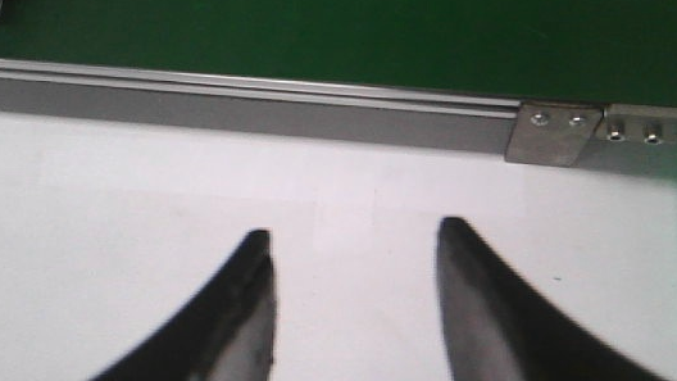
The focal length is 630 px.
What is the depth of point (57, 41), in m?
0.299
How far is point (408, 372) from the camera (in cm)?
29.1
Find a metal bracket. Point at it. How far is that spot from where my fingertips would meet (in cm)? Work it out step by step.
Where the fingertips would meet: at (365, 272), depth ≈ 11.7 cm
Metal bracket: at (551, 132), depth ≈ 28.8 cm
Forward = object depth - fingertip depth = 28.8 - 11.7 = 17.1 cm
Right of the fingertips ≈ 8.9 cm
Down from the fingertips ≈ -1.7 cm
Distance = √(forward² + right² + down²) = √(17.1² + 8.9² + (-1.7)²) = 19.4 cm
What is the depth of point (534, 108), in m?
0.270
